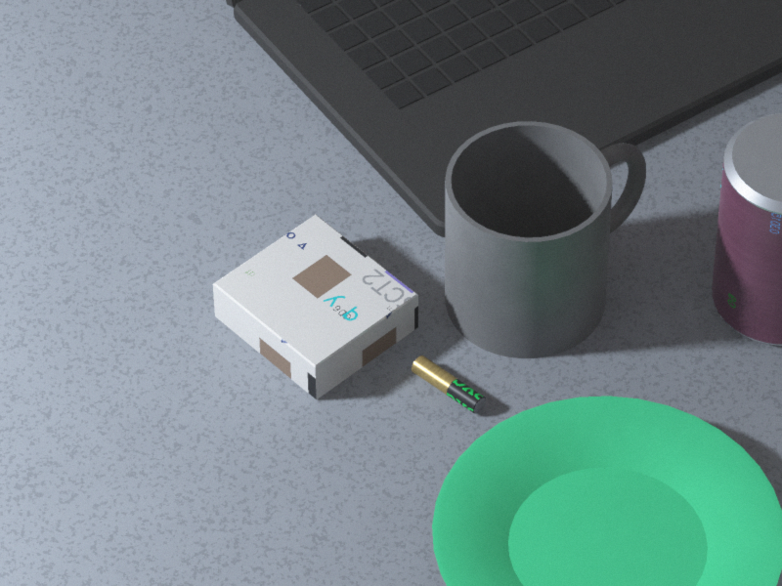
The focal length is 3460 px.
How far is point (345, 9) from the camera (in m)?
2.01
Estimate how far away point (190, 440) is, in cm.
181.3
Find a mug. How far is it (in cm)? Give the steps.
Location: (532, 199)
Edges: (500, 355), (558, 126)
Size in the image = √((558 − 500)² + (355 − 126)²) = 236 px
True size ≈ 12.6 cm
Distance from the camera = focal length × true size / size in the image = 3460 × 12.6 / 236 = 184.7 cm
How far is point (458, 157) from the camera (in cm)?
182.2
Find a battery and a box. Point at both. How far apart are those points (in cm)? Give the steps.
Battery: pixel (449, 384), depth ≈ 182.4 cm
Box: pixel (316, 306), depth ≈ 183.8 cm
Offset in the image plane ≈ 8.2 cm
Depth offset = 183.8 − 182.4 = 1.4 cm
Distance = √(offset in the image plane² + depth offset²) = √(8.2² + 1.4²) = 8.3 cm
